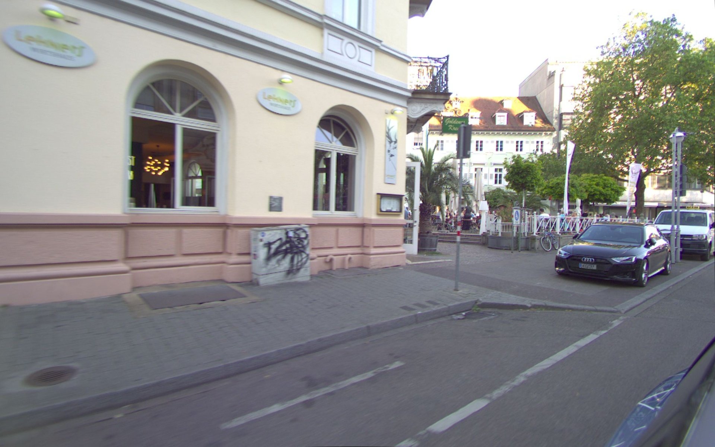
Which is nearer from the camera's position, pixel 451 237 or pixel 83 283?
pixel 83 283

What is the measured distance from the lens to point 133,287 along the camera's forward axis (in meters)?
6.00

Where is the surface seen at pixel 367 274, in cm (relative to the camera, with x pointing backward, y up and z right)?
(-819, -118, 33)

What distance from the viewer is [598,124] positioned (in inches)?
1152

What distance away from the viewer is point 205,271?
6869 mm

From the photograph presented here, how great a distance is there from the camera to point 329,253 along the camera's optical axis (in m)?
8.67

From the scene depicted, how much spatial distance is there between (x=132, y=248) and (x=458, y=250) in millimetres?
11829

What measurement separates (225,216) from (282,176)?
1.39m

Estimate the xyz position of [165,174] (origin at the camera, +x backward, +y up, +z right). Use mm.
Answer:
(-18869, 2208, -9570)

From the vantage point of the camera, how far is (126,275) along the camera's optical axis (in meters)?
5.79

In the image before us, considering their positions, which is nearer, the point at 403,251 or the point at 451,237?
the point at 403,251

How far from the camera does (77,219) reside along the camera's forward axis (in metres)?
5.39

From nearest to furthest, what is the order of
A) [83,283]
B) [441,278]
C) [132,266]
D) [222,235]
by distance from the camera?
[83,283] → [132,266] → [222,235] → [441,278]

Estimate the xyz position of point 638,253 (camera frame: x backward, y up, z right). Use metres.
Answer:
(-8.30, -0.74, 6.41)

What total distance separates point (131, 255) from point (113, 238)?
1.76ft

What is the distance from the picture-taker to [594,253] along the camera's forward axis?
851cm

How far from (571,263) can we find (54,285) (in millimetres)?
10093

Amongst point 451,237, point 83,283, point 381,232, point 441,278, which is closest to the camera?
point 83,283

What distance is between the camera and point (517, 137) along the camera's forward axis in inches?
1753

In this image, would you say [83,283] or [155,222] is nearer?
[83,283]

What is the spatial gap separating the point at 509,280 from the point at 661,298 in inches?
107

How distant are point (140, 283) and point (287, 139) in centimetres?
373

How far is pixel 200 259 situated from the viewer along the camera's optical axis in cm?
682
